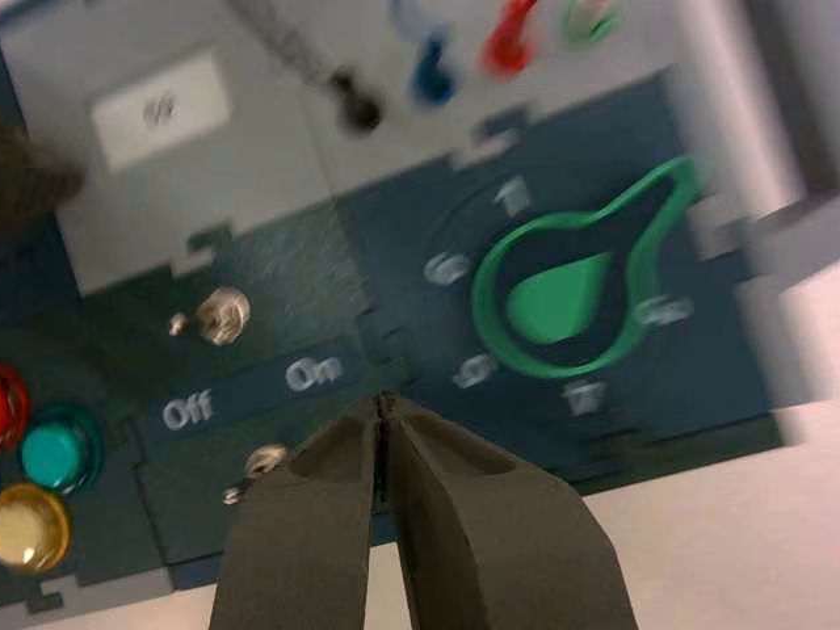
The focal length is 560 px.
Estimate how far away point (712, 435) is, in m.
0.16
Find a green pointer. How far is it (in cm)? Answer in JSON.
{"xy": [562, 288], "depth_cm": 14.5}
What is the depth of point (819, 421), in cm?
15.6
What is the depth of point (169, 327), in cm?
19.1
